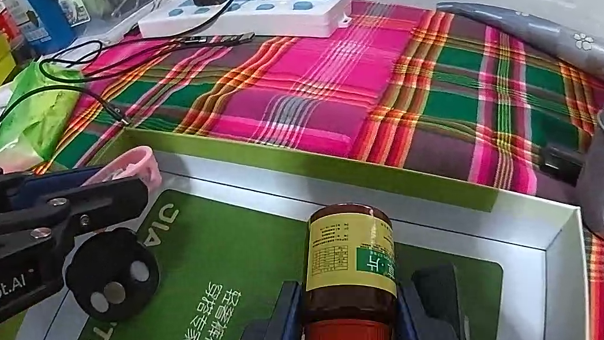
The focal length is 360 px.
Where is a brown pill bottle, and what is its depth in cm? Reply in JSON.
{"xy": [351, 304], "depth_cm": 9.8}
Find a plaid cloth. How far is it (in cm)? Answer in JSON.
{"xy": [405, 88], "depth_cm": 24.5}
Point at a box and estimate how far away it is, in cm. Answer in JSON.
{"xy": [527, 236], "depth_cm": 14.7}
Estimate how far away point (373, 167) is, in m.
0.146
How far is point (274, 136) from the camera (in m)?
0.214
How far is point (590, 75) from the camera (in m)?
0.257
